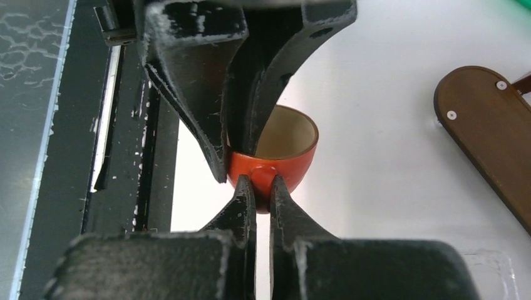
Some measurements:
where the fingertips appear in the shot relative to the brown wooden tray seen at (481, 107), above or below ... below
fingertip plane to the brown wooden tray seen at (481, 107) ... 0.160 meters
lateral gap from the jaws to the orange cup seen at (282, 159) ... 0.009 meters to the right
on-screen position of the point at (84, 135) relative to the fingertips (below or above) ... above
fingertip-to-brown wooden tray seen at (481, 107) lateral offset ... 0.259 meters to the right
